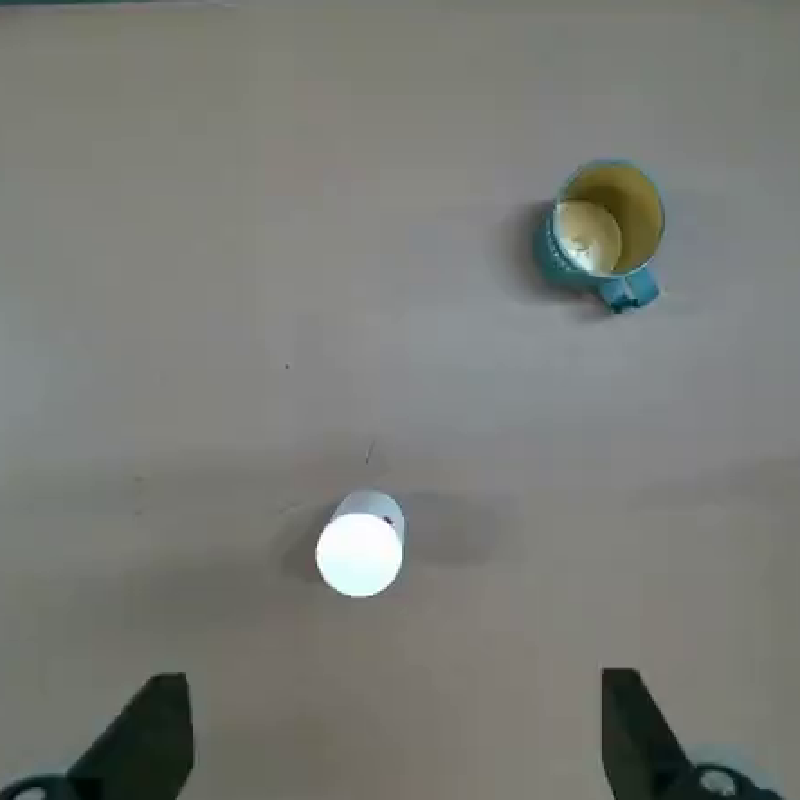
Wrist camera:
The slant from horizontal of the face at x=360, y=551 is 1°.
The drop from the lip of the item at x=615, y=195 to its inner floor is 8.3 centimetres.
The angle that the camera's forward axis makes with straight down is 2°.
